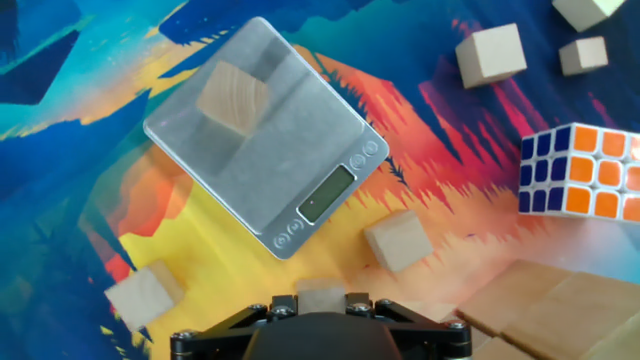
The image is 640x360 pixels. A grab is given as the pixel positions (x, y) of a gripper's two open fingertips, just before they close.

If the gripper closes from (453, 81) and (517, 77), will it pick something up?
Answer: Yes

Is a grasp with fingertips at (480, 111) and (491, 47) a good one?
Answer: No

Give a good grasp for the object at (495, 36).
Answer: [[461, 114], [501, 7]]

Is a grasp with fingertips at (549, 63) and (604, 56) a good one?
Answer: Yes

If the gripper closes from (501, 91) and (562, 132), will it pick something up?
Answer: No

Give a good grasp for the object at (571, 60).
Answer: [[543, 60], [609, 61]]

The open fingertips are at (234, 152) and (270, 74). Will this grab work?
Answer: Yes

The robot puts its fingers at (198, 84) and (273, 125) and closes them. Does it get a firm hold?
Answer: Yes

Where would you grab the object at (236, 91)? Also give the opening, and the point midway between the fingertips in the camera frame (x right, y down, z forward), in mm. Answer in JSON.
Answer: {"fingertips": [[195, 83], [275, 126]], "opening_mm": 55, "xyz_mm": [-55, -51, 282]}

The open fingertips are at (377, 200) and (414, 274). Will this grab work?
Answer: Yes

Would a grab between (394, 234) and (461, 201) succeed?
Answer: No

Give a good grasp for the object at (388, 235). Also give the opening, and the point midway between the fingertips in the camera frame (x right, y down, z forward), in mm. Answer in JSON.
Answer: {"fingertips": [[358, 257], [427, 219]], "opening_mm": 54, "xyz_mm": [47, 35, 306]}

